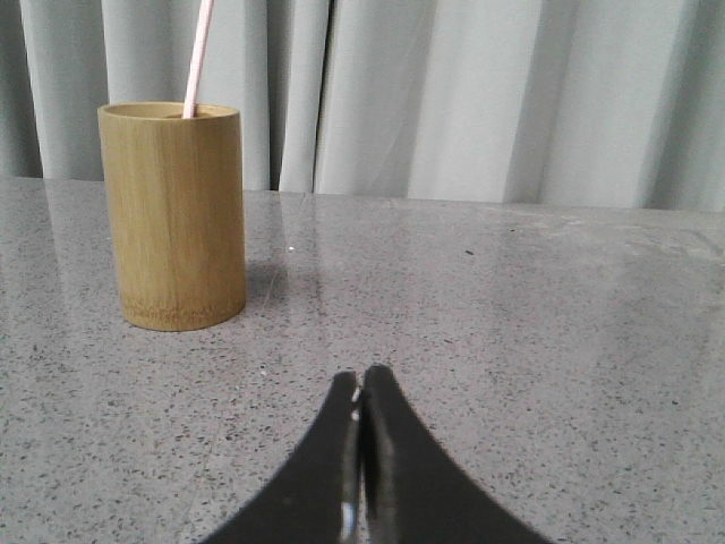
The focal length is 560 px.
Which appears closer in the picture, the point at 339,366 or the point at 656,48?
the point at 339,366

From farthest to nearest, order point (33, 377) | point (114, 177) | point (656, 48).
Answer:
1. point (656, 48)
2. point (114, 177)
3. point (33, 377)

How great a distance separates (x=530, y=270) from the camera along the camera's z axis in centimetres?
47.9

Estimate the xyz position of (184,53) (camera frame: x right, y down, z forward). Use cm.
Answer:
(-20.6, -24.2, 66.2)

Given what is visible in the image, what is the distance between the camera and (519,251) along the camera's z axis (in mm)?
525

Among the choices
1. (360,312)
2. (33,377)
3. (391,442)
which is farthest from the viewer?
(360,312)

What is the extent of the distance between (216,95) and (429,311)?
1.330ft

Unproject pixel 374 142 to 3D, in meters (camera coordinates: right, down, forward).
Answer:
(0.019, -0.142, 0.679)

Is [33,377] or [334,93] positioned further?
[334,93]

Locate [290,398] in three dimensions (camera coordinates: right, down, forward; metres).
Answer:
(-0.035, 0.072, 0.288)

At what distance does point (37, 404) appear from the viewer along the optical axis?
0.273 meters

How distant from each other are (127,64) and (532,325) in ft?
1.727

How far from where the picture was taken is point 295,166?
674 mm

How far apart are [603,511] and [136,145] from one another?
28.2cm

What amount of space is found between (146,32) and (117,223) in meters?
0.401

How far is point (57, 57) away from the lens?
645 mm

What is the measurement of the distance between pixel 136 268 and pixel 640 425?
288mm

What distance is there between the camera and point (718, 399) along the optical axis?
0.309 meters

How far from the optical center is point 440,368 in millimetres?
323

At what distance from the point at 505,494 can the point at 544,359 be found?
122 mm

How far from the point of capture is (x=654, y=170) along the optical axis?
0.686 m

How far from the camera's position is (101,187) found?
0.648m

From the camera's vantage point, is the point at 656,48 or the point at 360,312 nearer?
the point at 360,312
